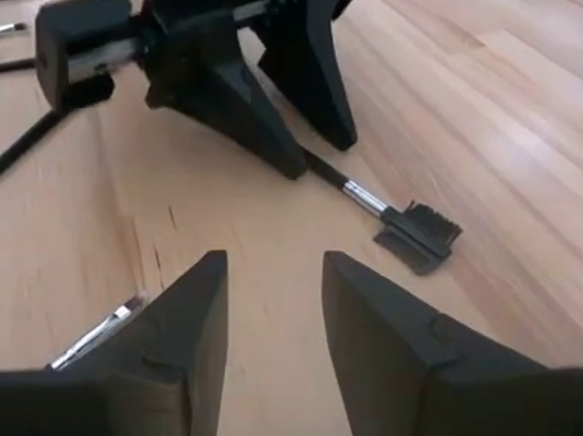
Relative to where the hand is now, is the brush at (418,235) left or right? Right.
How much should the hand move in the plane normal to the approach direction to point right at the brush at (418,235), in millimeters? Right by 62 millimeters / down by 28 millimeters.
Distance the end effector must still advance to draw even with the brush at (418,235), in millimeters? Approx. 75 millimeters.
